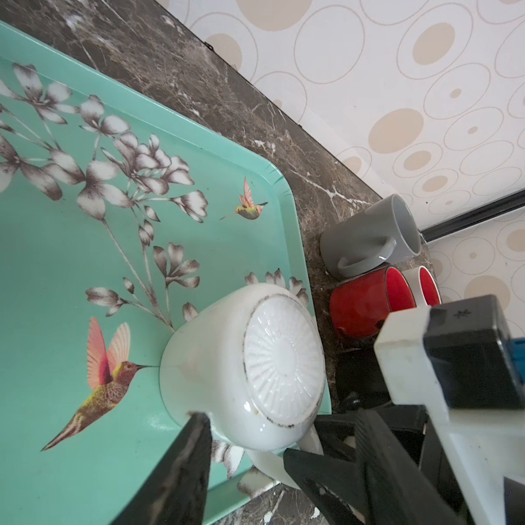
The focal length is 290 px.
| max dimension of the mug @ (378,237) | 135 millimetres. |
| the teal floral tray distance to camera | 195 millimetres. |
